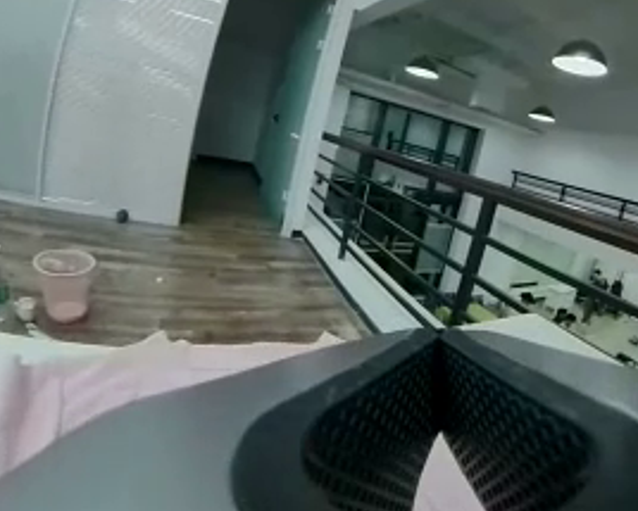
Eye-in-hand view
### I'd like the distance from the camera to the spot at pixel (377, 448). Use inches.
3.8

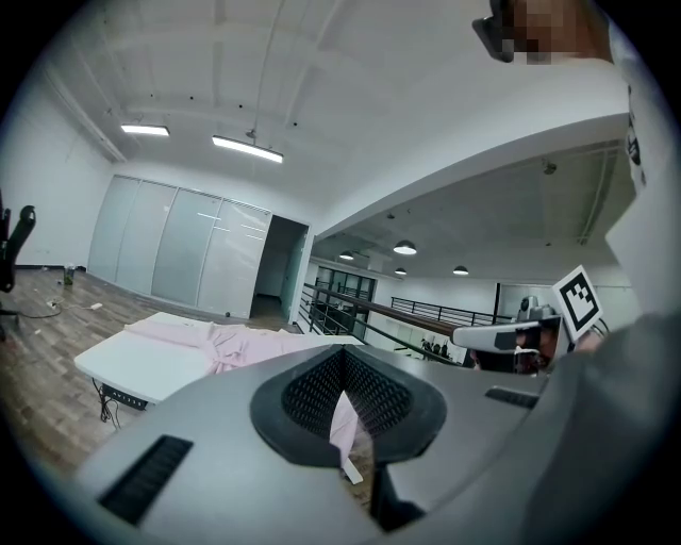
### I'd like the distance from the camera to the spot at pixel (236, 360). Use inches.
20.9

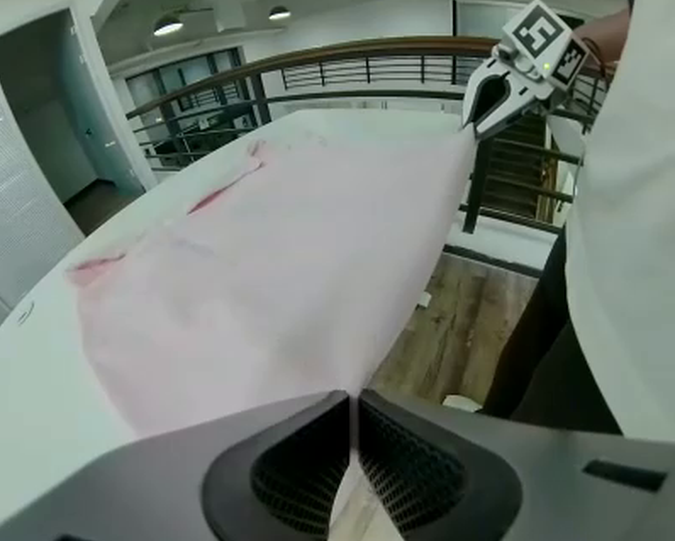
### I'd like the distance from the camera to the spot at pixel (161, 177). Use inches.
98.7

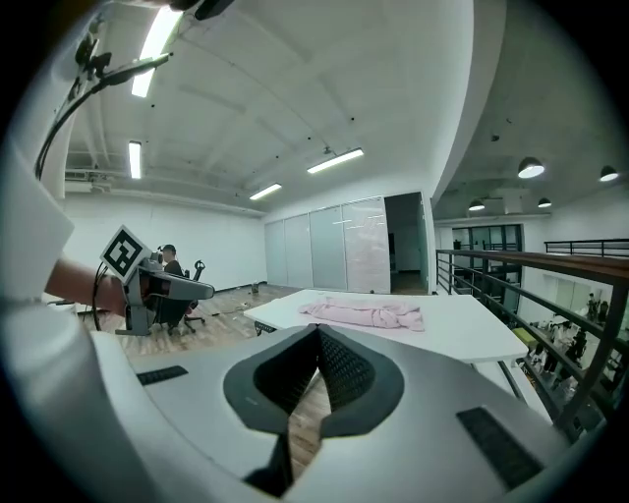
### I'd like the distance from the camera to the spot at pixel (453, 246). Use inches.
158.6

